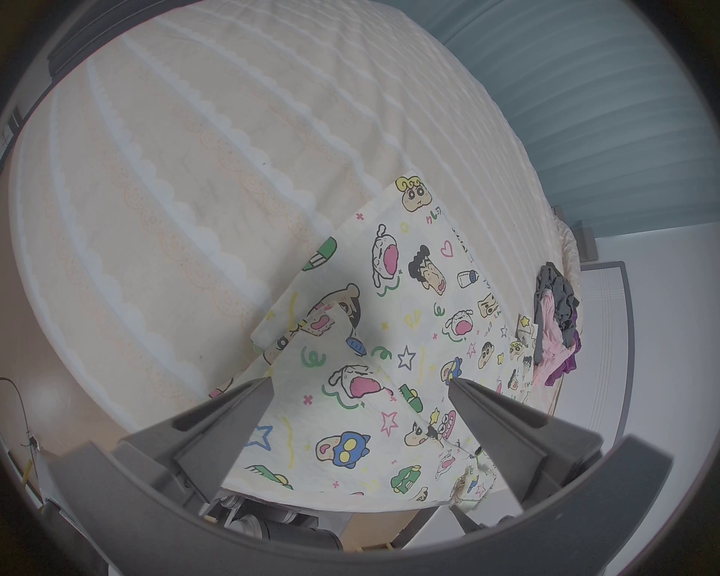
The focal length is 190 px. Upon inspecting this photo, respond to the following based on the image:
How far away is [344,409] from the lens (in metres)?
0.14

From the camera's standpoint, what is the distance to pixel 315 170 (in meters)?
0.16

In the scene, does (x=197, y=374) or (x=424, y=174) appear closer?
(x=197, y=374)

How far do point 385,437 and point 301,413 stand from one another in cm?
9.3

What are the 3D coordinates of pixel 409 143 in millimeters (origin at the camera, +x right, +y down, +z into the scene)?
(69, -196, 222)

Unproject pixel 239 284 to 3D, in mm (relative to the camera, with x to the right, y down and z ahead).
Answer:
(-84, -2, 125)

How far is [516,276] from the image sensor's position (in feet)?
1.17

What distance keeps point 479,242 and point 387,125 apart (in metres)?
0.22

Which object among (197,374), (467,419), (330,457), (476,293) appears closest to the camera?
(467,419)

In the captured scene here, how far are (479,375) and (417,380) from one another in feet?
0.49

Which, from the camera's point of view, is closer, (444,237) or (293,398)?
(293,398)

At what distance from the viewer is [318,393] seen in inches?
5.31

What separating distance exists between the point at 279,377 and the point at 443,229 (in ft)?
0.78

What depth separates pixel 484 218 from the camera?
0.990 ft

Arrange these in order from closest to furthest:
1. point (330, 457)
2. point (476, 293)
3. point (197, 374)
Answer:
point (197, 374) < point (330, 457) < point (476, 293)

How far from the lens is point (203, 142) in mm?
111

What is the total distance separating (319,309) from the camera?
14.6 centimetres

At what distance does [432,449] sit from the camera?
184mm

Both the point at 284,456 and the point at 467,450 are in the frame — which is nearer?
the point at 284,456

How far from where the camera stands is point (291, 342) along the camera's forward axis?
0.435 feet

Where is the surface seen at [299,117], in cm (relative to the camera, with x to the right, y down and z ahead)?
(-6.0, -17.1, 15.2)

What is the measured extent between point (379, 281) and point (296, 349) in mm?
94

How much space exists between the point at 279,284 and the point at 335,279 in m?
0.04
